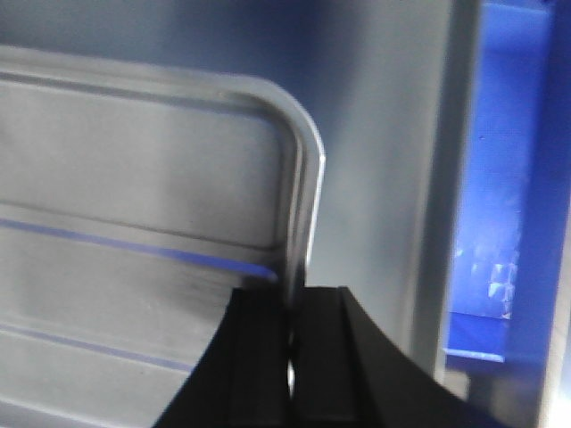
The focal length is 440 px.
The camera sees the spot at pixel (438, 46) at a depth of 19.6cm.
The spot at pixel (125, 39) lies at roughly 19.7cm from the camera.
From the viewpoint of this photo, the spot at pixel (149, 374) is 14.4cm away.
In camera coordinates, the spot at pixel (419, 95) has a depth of 19.8cm.
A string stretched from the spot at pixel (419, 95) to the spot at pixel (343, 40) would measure 4.2cm.
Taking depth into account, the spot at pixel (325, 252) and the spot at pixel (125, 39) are 13.1cm apart.
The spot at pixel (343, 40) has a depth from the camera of 19.7cm.
